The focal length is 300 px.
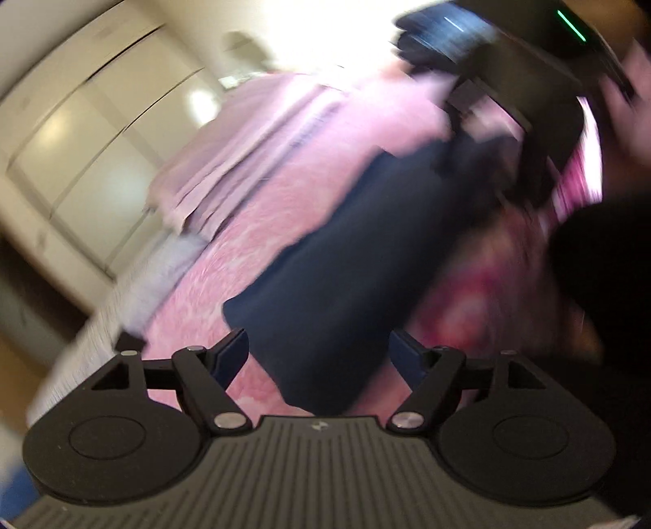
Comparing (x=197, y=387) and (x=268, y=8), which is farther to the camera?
(x=268, y=8)

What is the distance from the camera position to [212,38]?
1.80 meters

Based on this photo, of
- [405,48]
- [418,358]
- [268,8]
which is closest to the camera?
[418,358]

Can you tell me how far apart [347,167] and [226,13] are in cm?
205.5

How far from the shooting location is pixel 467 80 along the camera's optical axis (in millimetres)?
185

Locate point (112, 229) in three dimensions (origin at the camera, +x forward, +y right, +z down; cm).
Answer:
(175.6, -147.7, -22.3)

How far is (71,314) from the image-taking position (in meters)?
2.09

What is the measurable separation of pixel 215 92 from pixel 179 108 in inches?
13.59

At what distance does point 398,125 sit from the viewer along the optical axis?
50.1 cm

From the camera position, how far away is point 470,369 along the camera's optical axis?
0.08 metres

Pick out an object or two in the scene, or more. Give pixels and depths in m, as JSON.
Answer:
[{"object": "glossy wardrobe doors", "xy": [81, 134], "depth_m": 1.547}]

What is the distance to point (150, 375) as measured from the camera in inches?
3.16

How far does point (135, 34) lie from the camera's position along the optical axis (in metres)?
1.66

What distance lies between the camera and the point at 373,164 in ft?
1.30

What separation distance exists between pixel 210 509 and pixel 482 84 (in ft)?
0.86

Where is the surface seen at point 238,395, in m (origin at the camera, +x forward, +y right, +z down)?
(0.277, -0.085, 0.137)

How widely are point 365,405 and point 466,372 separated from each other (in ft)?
0.39

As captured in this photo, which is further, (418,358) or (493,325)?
(493,325)
